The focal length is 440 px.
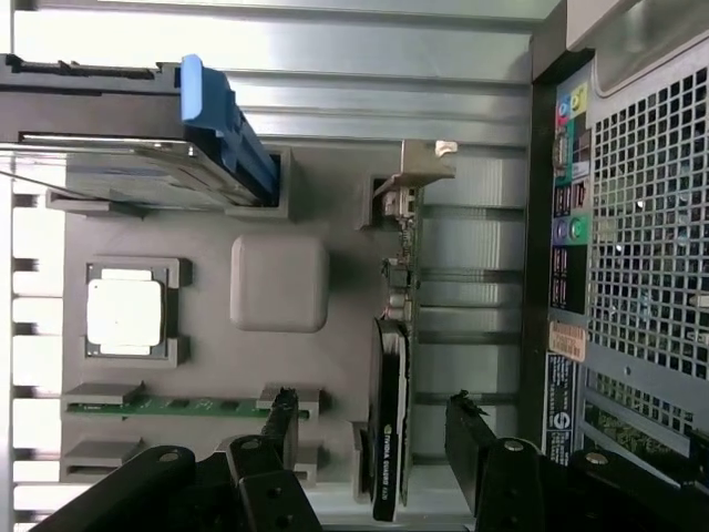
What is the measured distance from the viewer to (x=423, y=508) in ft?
0.925

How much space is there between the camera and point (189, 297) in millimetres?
267

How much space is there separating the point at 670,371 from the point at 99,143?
0.691 feet

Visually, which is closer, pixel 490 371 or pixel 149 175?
pixel 149 175

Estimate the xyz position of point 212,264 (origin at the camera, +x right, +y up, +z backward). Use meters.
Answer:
(-0.087, 0.004, -0.267)

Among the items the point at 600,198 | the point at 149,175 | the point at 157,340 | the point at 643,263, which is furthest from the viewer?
the point at 157,340

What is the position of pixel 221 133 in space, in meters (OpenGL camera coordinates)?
(-0.037, 0.038, -0.121)

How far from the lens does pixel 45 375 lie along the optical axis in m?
0.273

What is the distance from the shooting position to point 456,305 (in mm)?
278

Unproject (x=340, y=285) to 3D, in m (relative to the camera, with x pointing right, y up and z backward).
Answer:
(-0.008, -0.009, -0.271)

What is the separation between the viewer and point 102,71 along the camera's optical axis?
118mm

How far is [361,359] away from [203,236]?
12.3cm

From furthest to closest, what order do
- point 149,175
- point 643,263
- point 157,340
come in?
point 157,340 > point 643,263 > point 149,175

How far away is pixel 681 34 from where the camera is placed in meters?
0.167

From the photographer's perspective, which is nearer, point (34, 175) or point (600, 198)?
point (34, 175)

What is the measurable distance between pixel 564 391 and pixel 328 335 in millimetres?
148

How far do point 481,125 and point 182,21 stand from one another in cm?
19.9

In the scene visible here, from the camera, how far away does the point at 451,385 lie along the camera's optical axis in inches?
11.00

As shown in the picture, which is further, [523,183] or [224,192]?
[523,183]

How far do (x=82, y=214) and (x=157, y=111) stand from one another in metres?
0.179

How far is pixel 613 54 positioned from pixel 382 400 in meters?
0.201

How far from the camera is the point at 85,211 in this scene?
23.2 centimetres

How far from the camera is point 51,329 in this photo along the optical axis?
0.893 feet
